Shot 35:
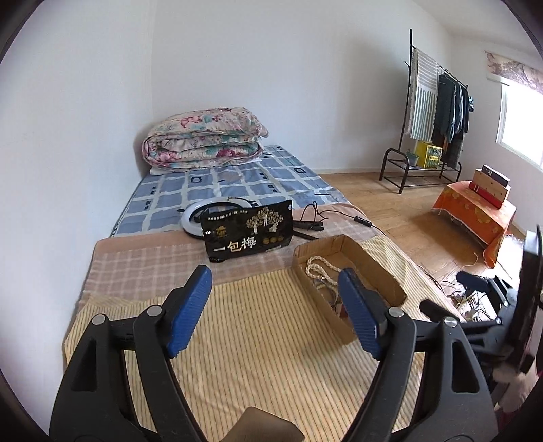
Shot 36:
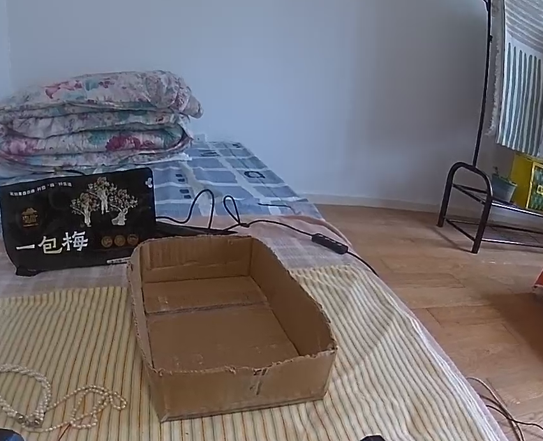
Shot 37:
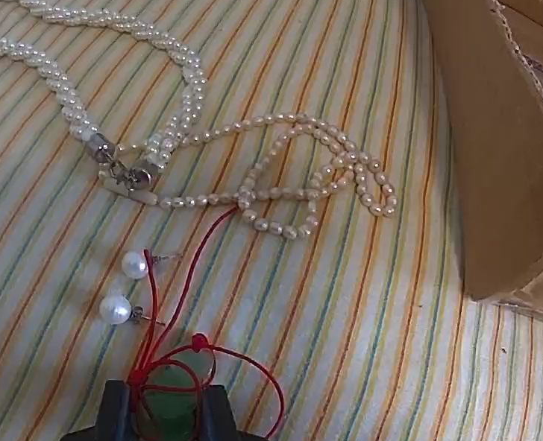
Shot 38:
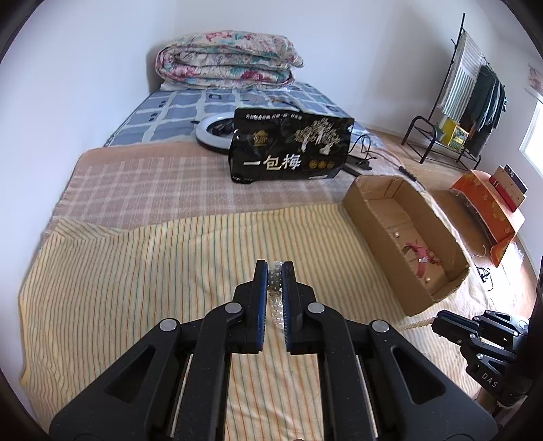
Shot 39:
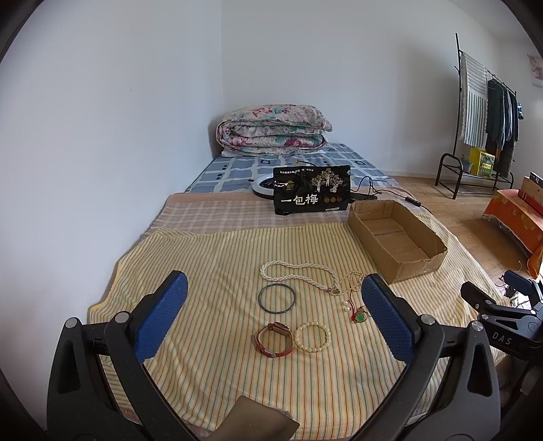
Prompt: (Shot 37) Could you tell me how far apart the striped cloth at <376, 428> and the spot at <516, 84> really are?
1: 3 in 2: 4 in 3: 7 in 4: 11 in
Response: 2

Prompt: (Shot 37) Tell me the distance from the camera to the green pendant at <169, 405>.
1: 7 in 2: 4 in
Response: 2

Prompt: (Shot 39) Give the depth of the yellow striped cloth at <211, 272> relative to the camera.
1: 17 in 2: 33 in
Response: 1

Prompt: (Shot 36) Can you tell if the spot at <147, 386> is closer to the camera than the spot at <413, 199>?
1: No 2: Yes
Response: 2

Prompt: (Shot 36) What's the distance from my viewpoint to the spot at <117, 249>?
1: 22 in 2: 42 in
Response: 1

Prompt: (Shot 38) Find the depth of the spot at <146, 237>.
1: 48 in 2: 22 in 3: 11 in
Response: 3

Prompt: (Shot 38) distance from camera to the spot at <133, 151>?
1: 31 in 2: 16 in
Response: 2

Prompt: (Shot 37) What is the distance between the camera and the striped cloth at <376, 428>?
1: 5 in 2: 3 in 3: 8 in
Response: 1

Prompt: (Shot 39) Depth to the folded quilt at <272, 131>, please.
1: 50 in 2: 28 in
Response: 1

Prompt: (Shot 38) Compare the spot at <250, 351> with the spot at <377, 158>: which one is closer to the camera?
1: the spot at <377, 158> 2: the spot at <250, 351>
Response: 2

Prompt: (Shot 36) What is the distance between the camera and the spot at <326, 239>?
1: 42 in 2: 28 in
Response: 2

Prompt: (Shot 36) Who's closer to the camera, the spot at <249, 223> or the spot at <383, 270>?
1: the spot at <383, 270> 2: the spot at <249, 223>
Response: 2

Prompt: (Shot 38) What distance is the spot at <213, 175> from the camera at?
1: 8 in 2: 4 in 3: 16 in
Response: 3

